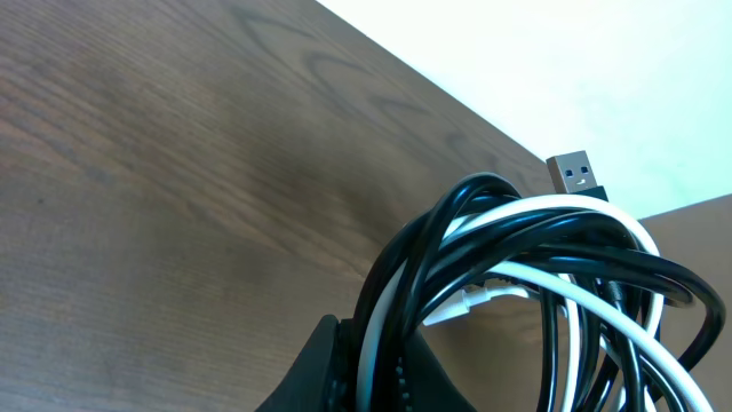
pixel [613, 143] distance to camera (inches)	25.5
pixel [66, 211] depth (inches)	11.1
pixel [359, 339] depth from viewpoint (inches)	3.3
